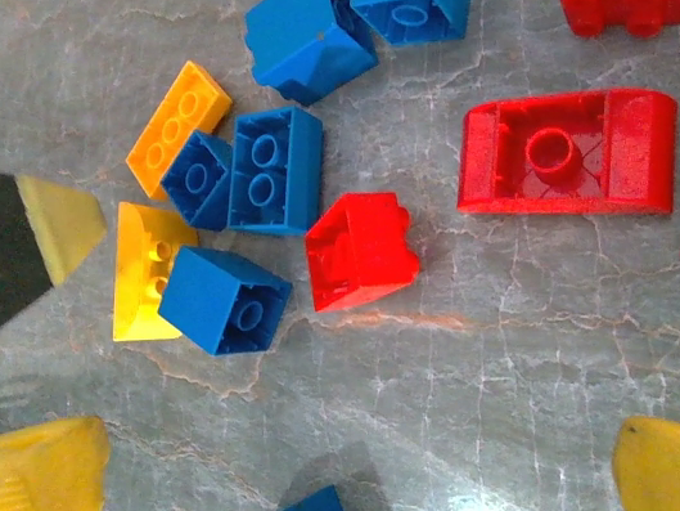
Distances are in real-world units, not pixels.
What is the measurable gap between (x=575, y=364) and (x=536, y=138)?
0.070 m

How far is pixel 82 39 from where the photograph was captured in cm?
33.0

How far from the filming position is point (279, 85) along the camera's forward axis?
0.202 metres

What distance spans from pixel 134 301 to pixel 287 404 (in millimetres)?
81

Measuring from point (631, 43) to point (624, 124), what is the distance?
39 millimetres

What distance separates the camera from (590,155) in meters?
0.145

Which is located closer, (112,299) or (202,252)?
(202,252)

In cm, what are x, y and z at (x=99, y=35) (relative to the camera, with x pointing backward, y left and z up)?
(-32.0, 15.2, 13.9)

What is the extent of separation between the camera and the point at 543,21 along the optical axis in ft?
0.550

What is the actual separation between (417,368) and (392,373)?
1.0cm

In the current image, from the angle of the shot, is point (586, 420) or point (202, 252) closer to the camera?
point (586, 420)

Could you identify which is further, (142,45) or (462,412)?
(142,45)

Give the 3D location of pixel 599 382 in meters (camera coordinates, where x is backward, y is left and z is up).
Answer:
(-0.148, -0.078, -0.038)

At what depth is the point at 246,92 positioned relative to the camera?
0.243m

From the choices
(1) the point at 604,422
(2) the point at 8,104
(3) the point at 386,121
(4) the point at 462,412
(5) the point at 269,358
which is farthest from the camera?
(2) the point at 8,104

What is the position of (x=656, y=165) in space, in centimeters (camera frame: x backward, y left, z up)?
(-13.1, -8.5, 2.4)

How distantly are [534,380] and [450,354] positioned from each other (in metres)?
0.029

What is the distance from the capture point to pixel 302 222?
19.7 centimetres

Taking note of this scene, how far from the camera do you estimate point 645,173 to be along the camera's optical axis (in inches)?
5.13

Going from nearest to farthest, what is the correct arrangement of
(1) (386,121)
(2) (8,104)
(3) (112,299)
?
(1) (386,121)
(3) (112,299)
(2) (8,104)

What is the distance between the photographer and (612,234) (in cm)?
15.0

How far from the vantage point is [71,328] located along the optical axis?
304mm

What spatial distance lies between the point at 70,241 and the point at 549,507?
18.2 centimetres
